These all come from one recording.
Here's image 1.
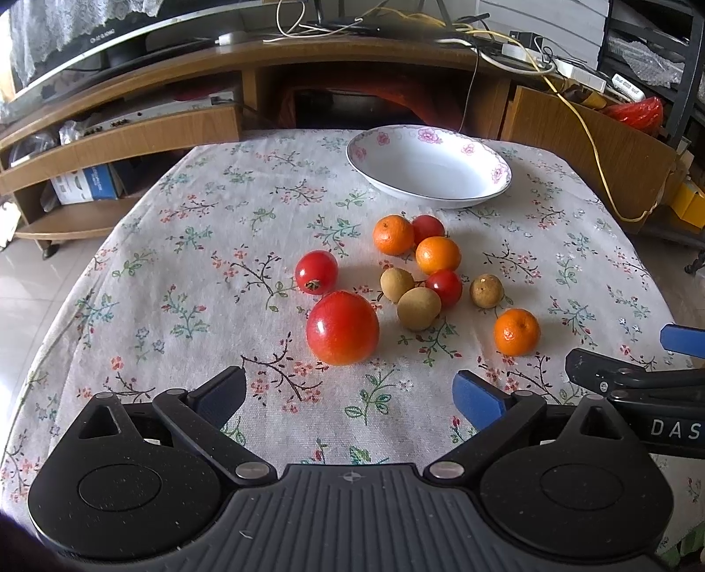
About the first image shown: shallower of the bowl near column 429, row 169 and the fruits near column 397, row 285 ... fruits
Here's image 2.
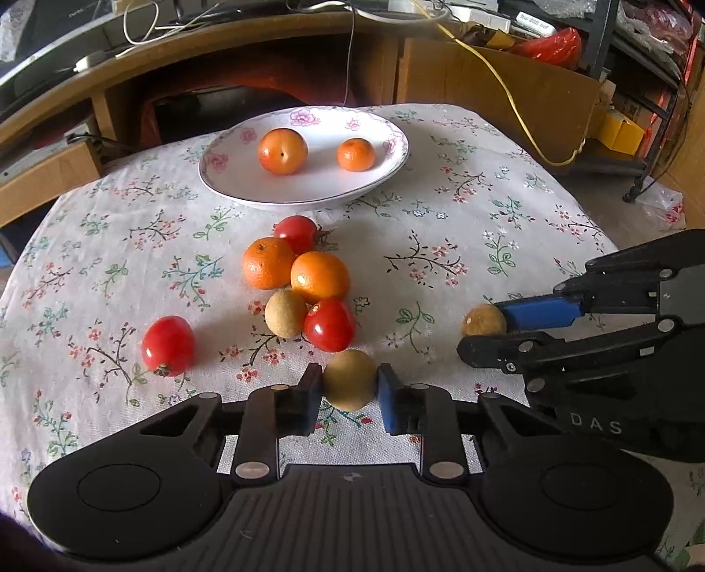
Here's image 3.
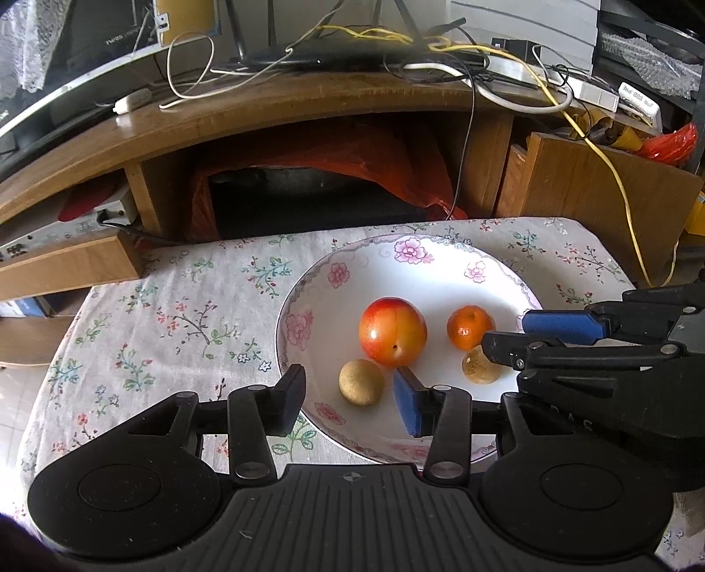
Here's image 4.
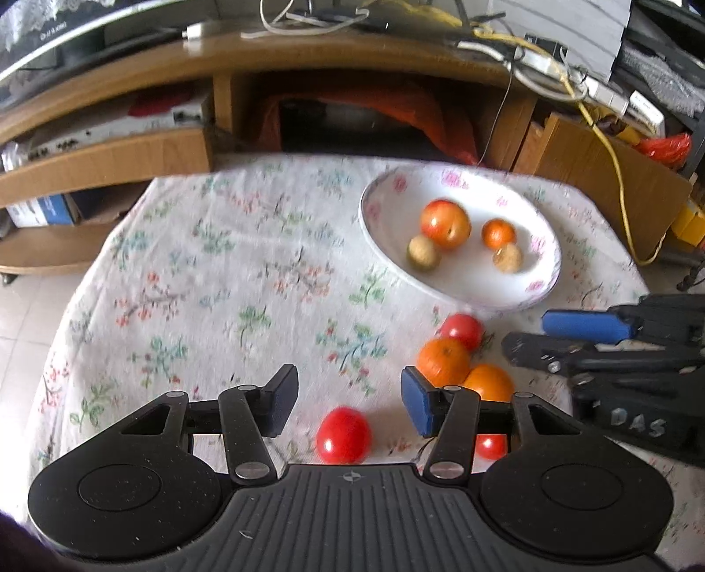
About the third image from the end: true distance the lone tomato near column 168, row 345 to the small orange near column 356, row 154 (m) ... 0.209
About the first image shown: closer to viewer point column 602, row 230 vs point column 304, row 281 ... point column 304, row 281
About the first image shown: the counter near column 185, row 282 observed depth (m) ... 0.240
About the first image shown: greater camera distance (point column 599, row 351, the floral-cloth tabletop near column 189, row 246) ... floral-cloth tabletop near column 189, row 246
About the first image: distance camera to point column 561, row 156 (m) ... 0.449
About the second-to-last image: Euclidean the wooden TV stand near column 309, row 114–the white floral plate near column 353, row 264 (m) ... 0.139
